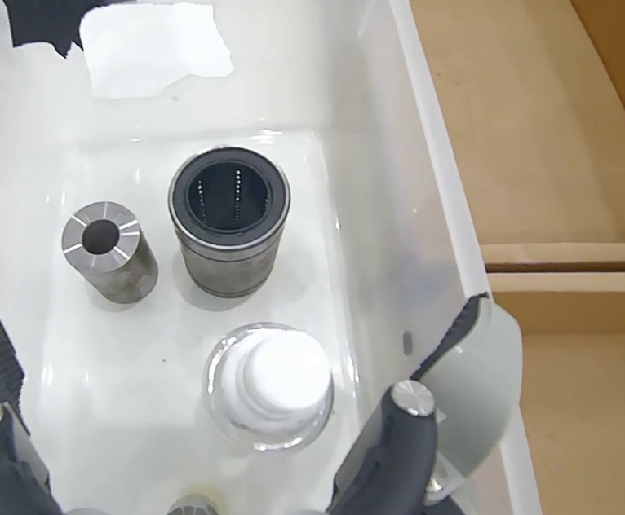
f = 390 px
From this vantage point, how far off is the shorter grey steel slotted cylinder at 109,260? Around 164 millimetres.
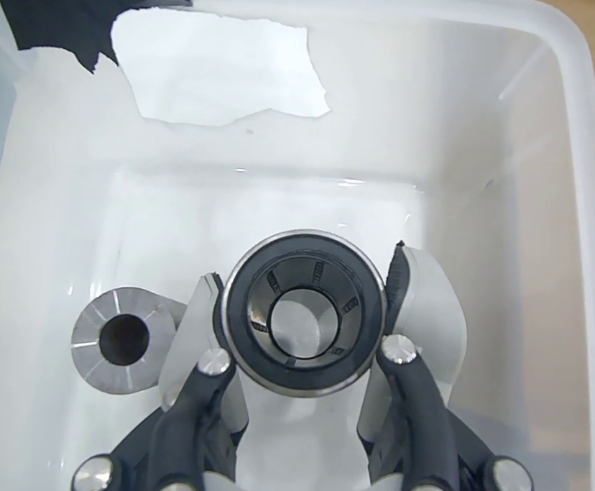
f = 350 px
From this vantage point, how far off is the short steel sleeve at 123,377? Around 120 millimetres.
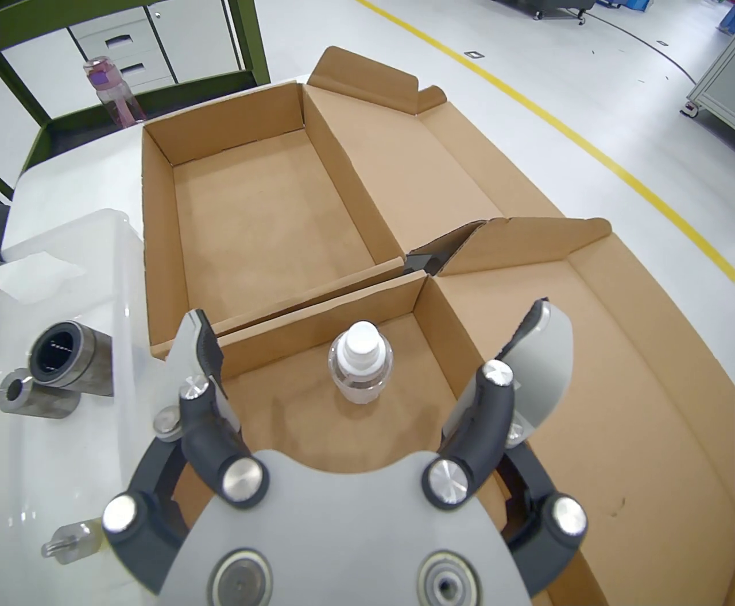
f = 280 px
From this vantage point, how far off is pixel 488,67? Around 1803 millimetres.
